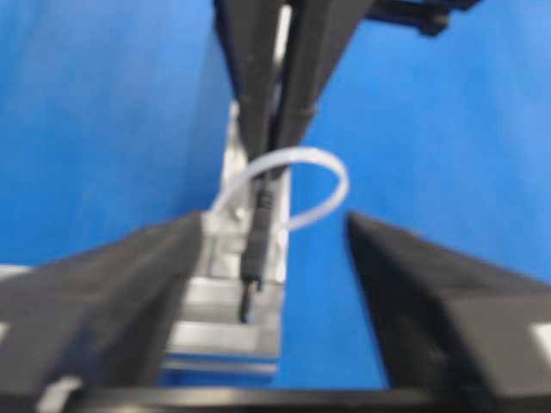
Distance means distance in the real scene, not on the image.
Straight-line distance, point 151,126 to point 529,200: 196 mm.
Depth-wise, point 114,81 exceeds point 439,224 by 42 mm.
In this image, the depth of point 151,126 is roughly 287 mm.
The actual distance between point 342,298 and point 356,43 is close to 169 mm.
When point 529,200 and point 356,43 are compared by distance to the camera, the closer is point 529,200.
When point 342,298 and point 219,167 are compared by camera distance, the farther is point 219,167.
